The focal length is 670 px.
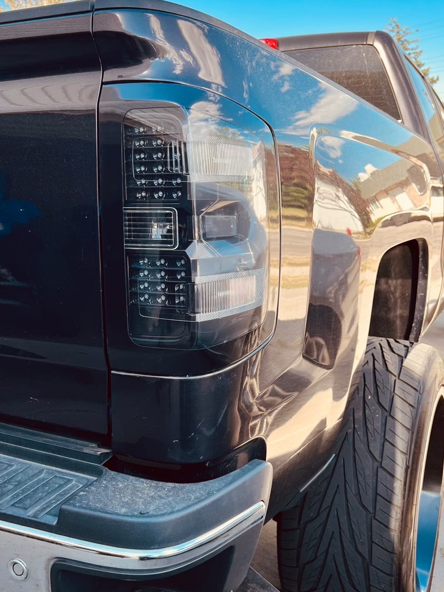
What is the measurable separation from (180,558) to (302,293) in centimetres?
61

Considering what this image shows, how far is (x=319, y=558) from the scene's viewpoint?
74.2 inches

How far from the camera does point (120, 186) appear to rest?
1.22 meters

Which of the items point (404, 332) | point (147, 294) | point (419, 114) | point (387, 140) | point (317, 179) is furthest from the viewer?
point (419, 114)

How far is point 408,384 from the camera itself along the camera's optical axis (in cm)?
198

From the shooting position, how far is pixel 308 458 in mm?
1643

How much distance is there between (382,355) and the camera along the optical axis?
6.68ft

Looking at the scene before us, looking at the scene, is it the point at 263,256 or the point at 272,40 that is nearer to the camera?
the point at 263,256

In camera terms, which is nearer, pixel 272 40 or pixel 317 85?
pixel 317 85

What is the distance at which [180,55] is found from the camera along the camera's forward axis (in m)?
1.21

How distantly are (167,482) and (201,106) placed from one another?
704mm

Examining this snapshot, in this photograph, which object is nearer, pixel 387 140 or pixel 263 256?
pixel 263 256

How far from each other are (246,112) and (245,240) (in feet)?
0.83

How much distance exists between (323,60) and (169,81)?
228 centimetres

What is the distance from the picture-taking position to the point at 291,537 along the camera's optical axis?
192 centimetres

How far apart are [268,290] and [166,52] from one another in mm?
494

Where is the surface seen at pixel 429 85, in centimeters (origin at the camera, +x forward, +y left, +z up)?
(376, -118, 119)

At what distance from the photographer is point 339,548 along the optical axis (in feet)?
6.07

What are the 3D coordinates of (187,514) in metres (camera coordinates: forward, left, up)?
(1.17, 0.06, -0.38)

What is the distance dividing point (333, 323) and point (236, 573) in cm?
63

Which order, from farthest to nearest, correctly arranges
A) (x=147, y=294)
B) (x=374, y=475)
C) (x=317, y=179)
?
1. (x=374, y=475)
2. (x=317, y=179)
3. (x=147, y=294)

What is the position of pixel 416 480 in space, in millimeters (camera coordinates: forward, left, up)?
(1895, -543, -517)

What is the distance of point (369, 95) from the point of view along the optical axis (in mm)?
3200
